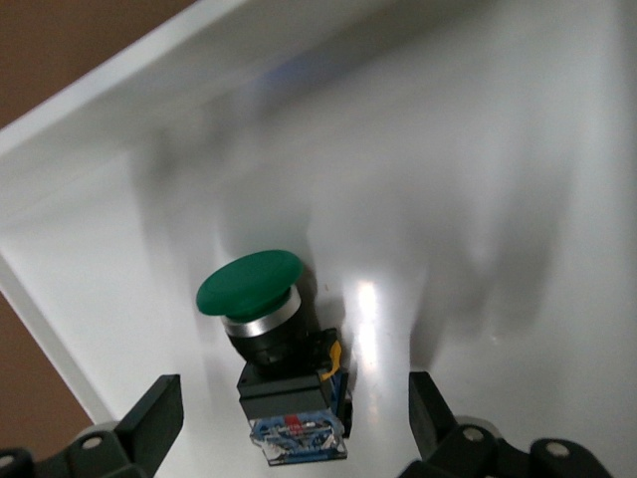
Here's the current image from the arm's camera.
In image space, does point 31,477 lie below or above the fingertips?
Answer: below
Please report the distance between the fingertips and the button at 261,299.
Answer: 5.8cm
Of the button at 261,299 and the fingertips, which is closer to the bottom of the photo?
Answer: the fingertips
